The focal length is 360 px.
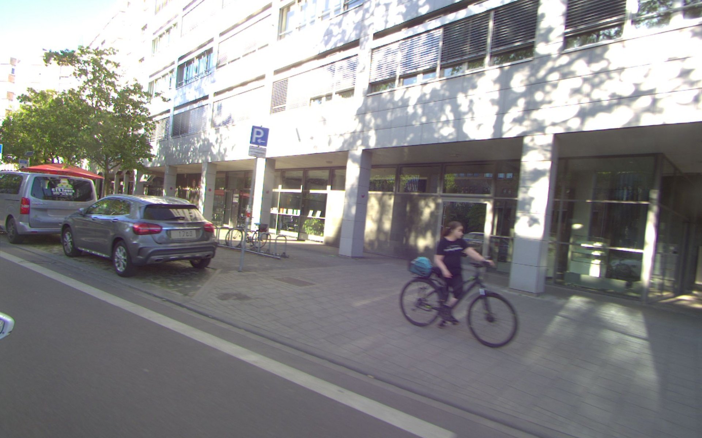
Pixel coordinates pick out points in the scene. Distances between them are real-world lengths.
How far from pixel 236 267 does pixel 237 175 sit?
58.5 ft

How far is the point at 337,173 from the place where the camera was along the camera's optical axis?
62.5ft

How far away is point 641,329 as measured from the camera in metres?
6.55

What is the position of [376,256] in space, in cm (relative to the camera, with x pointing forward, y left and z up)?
(1441, -94, -107)

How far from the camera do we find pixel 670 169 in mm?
10445

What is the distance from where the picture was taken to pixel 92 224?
24.9 ft

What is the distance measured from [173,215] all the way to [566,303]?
865 cm

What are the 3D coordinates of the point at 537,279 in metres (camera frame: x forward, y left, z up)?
(8.38, -4.30, -1.14)

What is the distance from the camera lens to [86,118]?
61.3 ft

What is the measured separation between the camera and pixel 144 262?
662cm

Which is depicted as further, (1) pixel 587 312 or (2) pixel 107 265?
(2) pixel 107 265

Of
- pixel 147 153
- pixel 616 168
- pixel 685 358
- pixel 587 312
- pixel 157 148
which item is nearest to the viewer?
pixel 685 358

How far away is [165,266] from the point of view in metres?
8.26

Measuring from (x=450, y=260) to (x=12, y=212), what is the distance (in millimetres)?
11101

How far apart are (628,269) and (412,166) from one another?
9.81 meters

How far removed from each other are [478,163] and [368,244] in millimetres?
5518

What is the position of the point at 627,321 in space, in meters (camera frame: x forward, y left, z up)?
(7.10, -5.41, -1.75)

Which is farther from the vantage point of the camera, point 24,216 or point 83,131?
point 83,131

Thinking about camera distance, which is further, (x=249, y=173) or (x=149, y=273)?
(x=249, y=173)

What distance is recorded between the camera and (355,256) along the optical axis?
41.5ft

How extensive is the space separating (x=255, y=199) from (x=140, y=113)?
1061cm

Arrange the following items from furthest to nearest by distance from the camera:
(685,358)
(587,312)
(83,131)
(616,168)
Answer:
(83,131) > (616,168) > (587,312) > (685,358)

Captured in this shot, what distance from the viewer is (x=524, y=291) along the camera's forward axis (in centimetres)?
856
